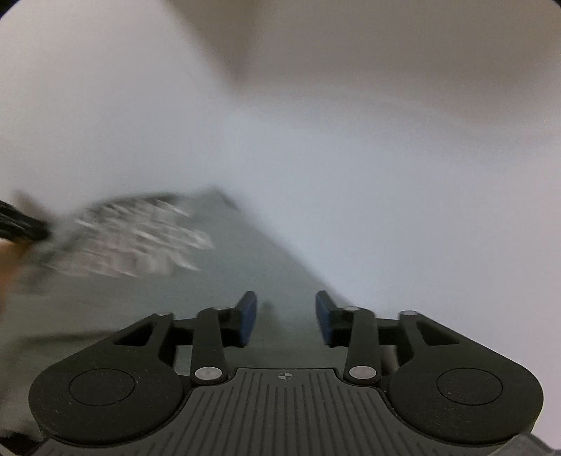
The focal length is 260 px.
The surface at (265, 47) appears at a camera distance of 10.0 inches.
Taking depth into account, the surface at (392, 404) and the surface at (369, 319) are 1.9 inches apart.
The vector from the surface at (449, 286) to the surface at (265, 47) has a length of 12.2 inches.
The camera's distance to the surface at (161, 173) comes out to 13.6 inches.
From the lens, the surface at (369, 319) is about 3.7 inches away.
The range from the camera to the surface at (359, 222) is 6.9 inches.
In camera coordinates, the surface at (442, 114) has a depth of 4.3 inches.
